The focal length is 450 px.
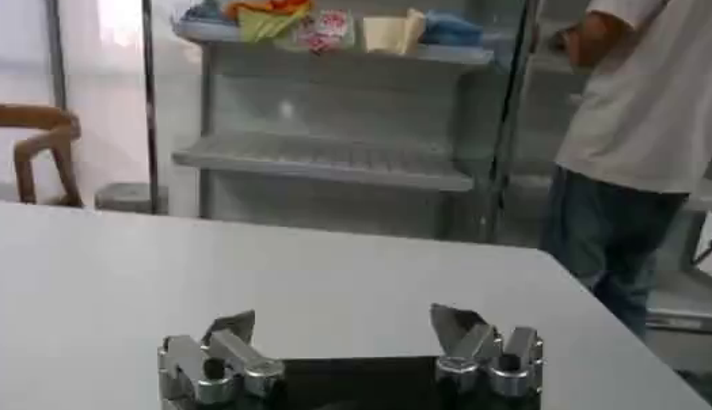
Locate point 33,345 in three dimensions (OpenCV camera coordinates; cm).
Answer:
(-26.4, 11.4, 34.7)

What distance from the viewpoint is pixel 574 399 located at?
35.9 cm

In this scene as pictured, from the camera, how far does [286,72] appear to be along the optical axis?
1.596 m

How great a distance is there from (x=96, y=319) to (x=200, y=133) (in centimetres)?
124.7

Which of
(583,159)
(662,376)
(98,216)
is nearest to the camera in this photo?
(662,376)

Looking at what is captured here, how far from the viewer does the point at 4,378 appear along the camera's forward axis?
31.0 centimetres

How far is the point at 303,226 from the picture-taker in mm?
1731

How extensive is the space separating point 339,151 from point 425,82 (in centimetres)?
39.8

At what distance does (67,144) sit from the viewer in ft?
5.040

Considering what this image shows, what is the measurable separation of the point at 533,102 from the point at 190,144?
1045 mm

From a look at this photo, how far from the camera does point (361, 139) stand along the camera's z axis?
1.660 metres

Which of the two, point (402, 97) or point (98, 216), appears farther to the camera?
point (402, 97)

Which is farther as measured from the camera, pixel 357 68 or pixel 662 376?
pixel 357 68

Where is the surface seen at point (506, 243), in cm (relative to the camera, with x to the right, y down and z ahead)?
(42.6, 11.1, 129.2)

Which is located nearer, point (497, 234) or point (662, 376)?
point (662, 376)

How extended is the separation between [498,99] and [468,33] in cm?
20.6

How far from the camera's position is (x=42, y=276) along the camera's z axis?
45.4 centimetres

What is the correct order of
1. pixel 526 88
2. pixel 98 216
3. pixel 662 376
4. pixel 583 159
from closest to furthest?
pixel 662 376 → pixel 98 216 → pixel 583 159 → pixel 526 88

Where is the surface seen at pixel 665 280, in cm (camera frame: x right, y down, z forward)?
(109.8, 26.8, 162.2)

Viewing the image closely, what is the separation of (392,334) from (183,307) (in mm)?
204

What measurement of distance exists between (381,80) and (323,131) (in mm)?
272

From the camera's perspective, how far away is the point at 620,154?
36.96 inches

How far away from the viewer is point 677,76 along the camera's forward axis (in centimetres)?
88.4
